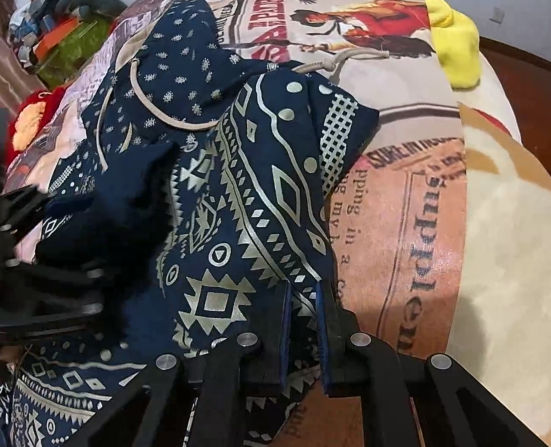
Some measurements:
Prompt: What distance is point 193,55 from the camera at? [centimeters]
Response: About 21 cm.

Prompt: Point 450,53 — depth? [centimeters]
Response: About 21 cm.

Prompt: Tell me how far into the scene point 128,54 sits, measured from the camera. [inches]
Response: About 11 in.

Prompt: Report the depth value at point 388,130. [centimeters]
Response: About 14 cm.

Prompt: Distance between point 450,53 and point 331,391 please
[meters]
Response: About 0.34 m.

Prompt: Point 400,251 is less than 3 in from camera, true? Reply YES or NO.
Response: NO.

